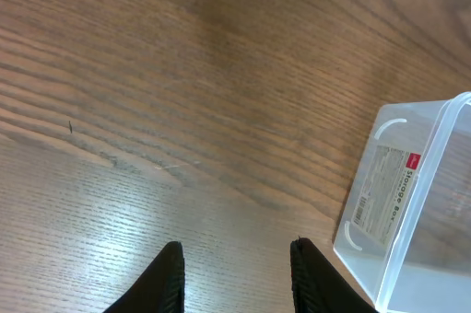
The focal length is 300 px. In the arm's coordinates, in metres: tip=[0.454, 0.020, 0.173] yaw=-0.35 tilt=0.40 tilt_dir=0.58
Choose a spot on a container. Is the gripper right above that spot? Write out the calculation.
Container: pixel (440, 240)
Going straight down, the gripper lands at: (201, 158)
Offset right in the picture ≈ 0.272 m
Offset up in the picture ≈ -0.105 m
Picture right, in the arm's axes = (cos(yaw), sin(yaw)) = (cos(-0.35), sin(-0.35)) = (0.939, -0.343)
Picture up, in the arm's axes = (-sin(yaw), cos(yaw)) = (0.343, 0.939)
Move = offset right × picture right + offset up × picture up = 0.272 × (0.939, -0.343) + (-0.105) × (0.343, 0.939) = (0.219, -0.192) m
New position = tip + move = (0.454, 0.020) + (0.219, -0.192) = (0.673, -0.172) m
Length of the move = √(0.219² + (-0.192)²) = 0.291 m
Lined up (within 0.02 m)? 0.291 ≥ 0.02, so no
